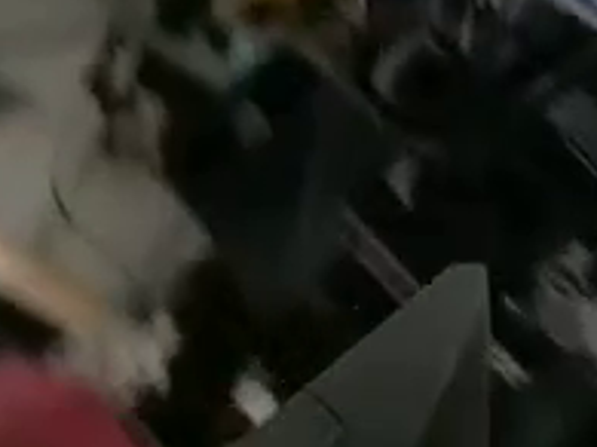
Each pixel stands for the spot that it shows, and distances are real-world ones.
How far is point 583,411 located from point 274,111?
144 millimetres

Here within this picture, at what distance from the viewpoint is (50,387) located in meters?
0.495

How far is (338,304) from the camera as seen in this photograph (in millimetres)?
342

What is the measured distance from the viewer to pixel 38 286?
740 millimetres

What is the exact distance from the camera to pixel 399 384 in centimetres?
7.7

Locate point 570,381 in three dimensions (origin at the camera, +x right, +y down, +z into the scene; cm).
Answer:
(9.2, 5.4, 33.1)

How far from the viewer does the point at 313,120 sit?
31.5cm

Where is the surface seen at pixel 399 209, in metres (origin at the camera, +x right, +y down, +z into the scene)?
(0.036, -0.005, 0.348)

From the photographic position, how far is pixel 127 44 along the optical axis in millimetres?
1150

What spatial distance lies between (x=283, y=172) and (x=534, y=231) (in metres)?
0.095

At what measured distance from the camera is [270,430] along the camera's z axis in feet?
0.234

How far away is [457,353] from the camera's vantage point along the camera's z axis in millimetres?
82

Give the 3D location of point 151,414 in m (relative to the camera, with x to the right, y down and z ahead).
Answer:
(-0.084, 0.114, 0.643)

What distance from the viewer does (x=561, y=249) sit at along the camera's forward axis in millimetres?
352
